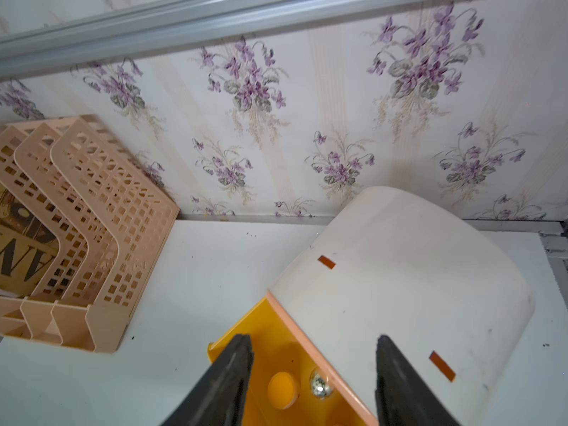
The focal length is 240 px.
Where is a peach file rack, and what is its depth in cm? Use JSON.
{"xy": [60, 163], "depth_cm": 37.7}
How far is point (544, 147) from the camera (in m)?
0.347
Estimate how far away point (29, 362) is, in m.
0.491
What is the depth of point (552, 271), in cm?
40.5
